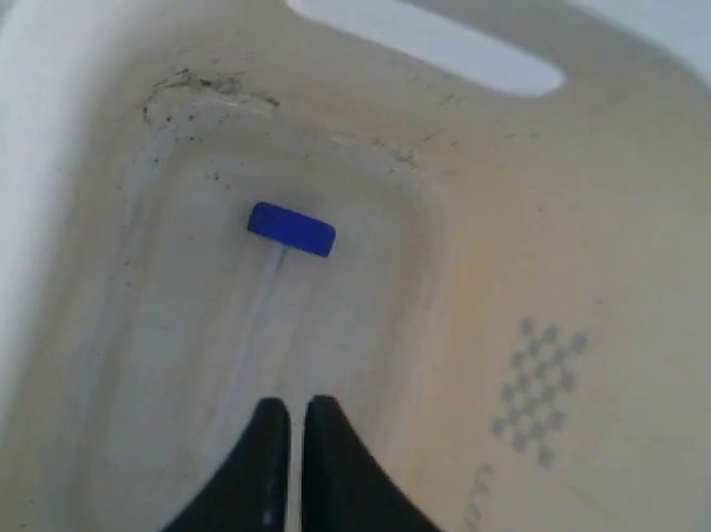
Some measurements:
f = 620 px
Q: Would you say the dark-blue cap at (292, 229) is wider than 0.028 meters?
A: no
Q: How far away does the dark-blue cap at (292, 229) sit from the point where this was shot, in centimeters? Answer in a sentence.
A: The distance between the lens and the dark-blue cap at (292, 229) is 25.1 centimeters.
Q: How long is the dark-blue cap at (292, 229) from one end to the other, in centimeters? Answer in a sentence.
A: The estimated length of the dark-blue cap at (292, 229) is 3.6 centimeters.
